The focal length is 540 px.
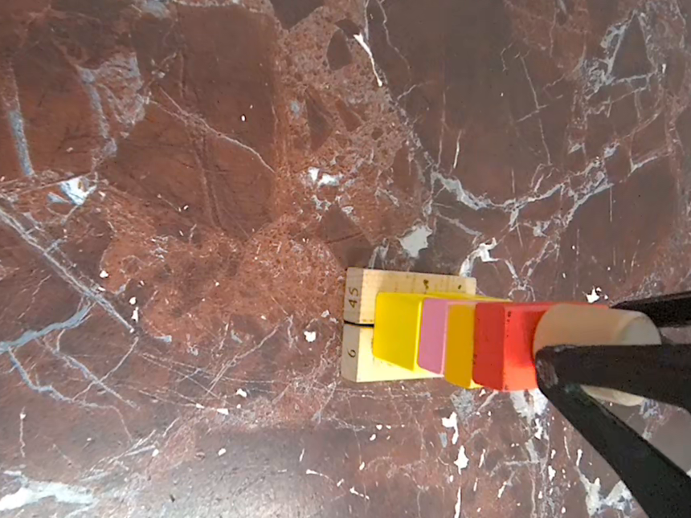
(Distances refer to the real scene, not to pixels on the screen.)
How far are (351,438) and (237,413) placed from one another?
0.219ft

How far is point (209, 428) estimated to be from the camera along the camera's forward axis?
236 mm

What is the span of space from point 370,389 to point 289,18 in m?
0.175

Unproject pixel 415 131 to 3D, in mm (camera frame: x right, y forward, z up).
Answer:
(34, 295, 63)

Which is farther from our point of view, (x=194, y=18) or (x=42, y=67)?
(x=194, y=18)

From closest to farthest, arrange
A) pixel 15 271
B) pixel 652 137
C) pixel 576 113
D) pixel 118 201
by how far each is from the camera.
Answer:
1. pixel 15 271
2. pixel 118 201
3. pixel 576 113
4. pixel 652 137

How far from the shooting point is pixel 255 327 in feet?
0.810

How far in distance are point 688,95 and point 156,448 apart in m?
0.442

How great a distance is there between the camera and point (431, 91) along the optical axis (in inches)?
11.82

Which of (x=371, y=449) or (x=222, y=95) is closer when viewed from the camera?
(x=222, y=95)

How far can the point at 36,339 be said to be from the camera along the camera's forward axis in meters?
0.193

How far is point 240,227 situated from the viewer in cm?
24.0

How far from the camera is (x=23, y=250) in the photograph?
0.620ft

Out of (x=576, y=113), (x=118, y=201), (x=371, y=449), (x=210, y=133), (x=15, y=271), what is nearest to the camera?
(x=15, y=271)

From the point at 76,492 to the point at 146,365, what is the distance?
54mm

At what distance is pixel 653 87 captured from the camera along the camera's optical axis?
16.45 inches

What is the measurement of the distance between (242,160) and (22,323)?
0.110 m

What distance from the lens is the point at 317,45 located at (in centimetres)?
25.9

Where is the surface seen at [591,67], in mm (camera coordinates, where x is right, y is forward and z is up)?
(155, 377, 116)

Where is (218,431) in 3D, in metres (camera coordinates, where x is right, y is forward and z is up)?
(-0.059, 0.238, -0.073)

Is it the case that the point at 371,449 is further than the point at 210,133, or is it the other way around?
the point at 371,449

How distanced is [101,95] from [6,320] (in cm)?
8.9

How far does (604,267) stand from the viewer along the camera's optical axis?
395 millimetres
